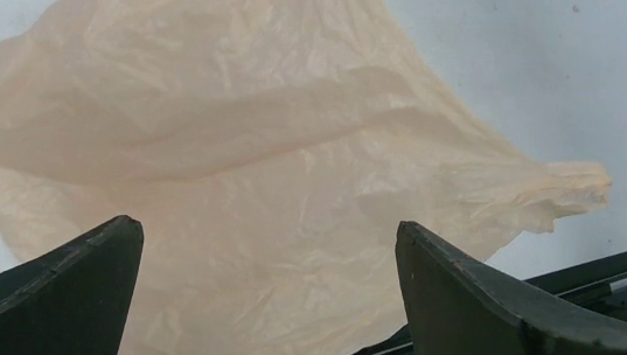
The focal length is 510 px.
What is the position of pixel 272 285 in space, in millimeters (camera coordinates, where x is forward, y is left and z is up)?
(316, 26, -67)

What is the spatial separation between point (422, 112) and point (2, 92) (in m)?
0.223

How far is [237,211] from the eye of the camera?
30.5 centimetres

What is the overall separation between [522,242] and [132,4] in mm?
493

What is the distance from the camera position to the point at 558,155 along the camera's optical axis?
623 mm

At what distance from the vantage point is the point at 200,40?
246mm

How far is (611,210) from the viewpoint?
0.660 metres

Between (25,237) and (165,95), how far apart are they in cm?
15.1

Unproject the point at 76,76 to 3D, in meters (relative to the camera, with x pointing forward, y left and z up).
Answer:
(0.245, 0.119, 0.051)

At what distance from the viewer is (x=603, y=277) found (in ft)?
2.098

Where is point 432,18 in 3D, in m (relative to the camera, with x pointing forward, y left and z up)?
(0.549, -0.127, 0.171)

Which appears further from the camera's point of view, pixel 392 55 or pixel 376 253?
pixel 376 253

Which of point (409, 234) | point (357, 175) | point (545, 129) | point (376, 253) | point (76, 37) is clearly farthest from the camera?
point (545, 129)

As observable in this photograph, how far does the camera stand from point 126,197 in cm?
31.8

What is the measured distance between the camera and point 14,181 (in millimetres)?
306

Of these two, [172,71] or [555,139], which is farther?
[555,139]

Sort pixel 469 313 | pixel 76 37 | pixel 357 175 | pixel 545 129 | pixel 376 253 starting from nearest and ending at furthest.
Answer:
pixel 469 313 < pixel 76 37 < pixel 357 175 < pixel 376 253 < pixel 545 129

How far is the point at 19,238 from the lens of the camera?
31.5 cm

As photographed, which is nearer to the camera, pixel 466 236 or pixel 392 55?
pixel 392 55

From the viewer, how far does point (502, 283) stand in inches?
3.81

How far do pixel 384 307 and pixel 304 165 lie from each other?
0.402 ft

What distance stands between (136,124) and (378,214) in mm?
151

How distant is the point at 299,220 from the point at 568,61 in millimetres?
508
